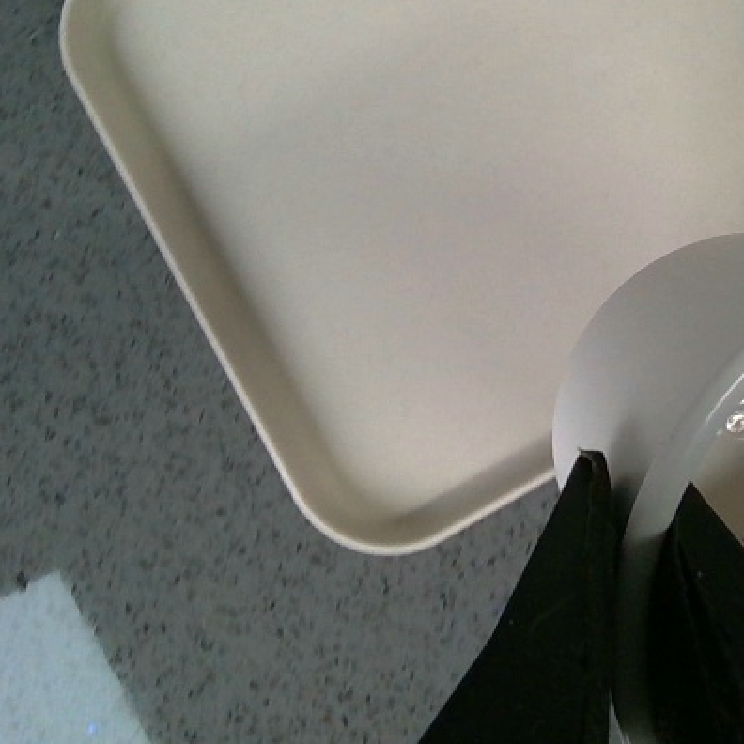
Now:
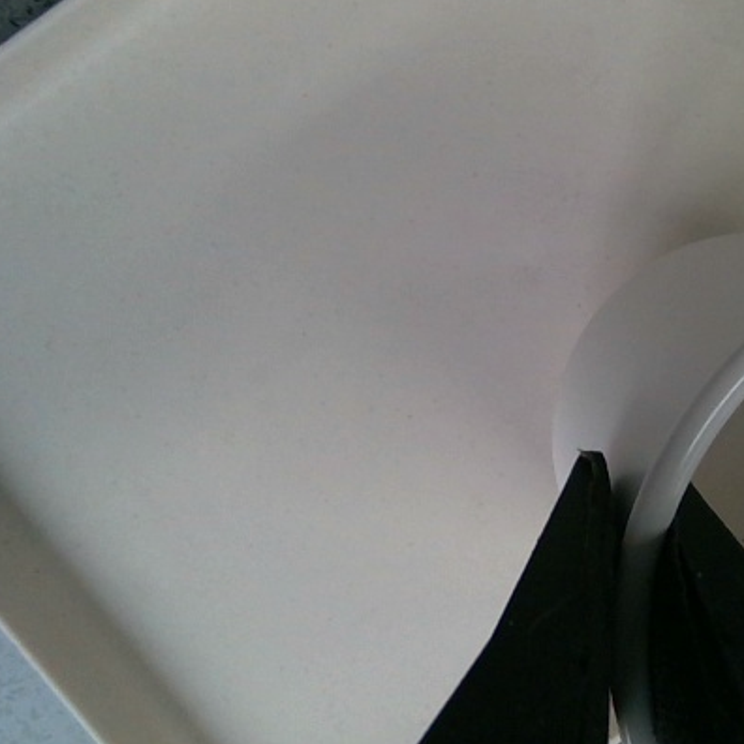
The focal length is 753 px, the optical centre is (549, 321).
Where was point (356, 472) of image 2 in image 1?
[461, 209]
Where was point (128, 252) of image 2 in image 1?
[322, 35]
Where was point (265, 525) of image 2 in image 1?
[389, 241]
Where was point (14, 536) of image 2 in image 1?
[205, 225]
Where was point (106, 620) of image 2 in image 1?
[259, 298]
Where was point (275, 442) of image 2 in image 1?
[405, 181]
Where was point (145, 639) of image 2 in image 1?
[285, 316]
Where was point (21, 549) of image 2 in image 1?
[208, 235]
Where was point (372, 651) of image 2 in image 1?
[455, 347]
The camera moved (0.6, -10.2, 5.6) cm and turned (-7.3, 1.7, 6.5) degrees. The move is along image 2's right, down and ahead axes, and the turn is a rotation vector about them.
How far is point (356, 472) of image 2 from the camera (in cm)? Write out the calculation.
Same point in image 1: (461, 209)
Lens distortion: small
Without the rotation = (461, 209) rotated by (7.3, -1.7, -6.5) degrees = (418, 120)
Parallax in y = 120 − 472 = -352 px
Pixels from centre = 120 − 321 = -201 px
Depth = (focal length × move down − pixels from centre × move ahead) ÷ parallax = (753 × (-10.2) − (-201) × 5.6) ÷ (-352) = (-7680.6 − (-1125.6)) ÷ (-352) = -6555 ÷ (-352) = 18.6 cm
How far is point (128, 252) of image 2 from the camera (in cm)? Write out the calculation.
Same point in image 1: (322, 35)
Lens distortion: small
Without the rotation = (322, 35) rotated by (7.3, -1.7, -6.5) degrees = (245, -53)
Parallax in y = -53 − 252 = -305 px
Pixels from centre = -53 − 321 = -374 px
Depth = (focal length × move down − pixels from centre × move ahead) ÷ parallax = (753 × (-10.2) − (-374) × 5.6) ÷ (-305) = (-7680.6 − (-2094.4)) ÷ (-305) = -5586.2 ÷ (-305) = 18.3 cm
